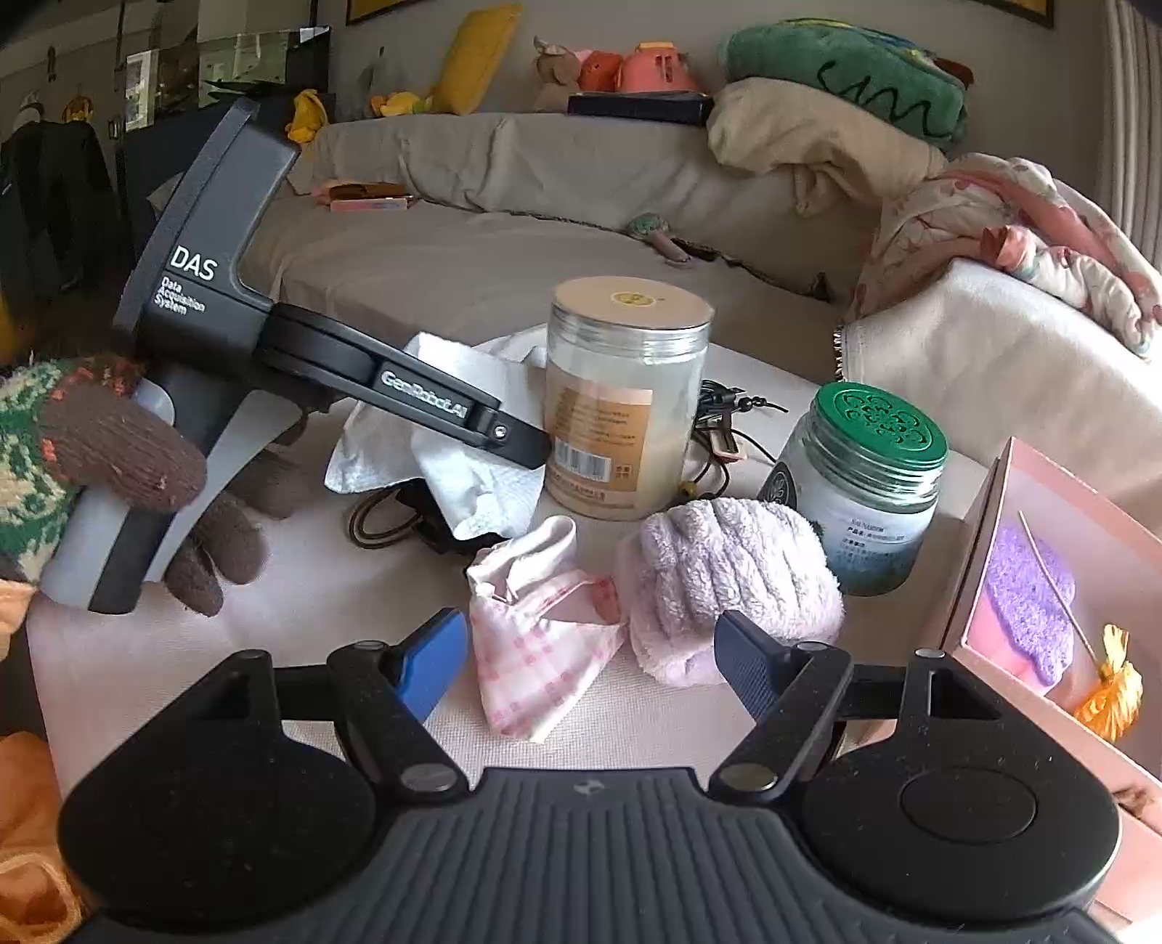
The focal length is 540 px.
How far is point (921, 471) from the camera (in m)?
0.185
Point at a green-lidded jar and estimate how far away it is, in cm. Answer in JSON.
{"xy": [861, 463], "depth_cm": 19.3}
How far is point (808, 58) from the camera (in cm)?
66.4
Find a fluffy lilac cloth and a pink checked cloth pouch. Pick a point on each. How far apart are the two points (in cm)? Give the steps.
Fluffy lilac cloth: pixel (696, 562), depth ≈ 17.0 cm
Pink checked cloth pouch: pixel (546, 621), depth ≈ 17.0 cm
Difference in the image plane ≈ 5.2 cm
Depth difference = 17.0 - 17.0 = 0.0 cm
Straight-line distance = √(difference in the image plane² + depth difference²) = √(5.2² + 0.0²) = 5.2 cm
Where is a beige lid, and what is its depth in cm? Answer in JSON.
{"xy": [615, 300], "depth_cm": 22.7}
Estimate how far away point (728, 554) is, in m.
0.172
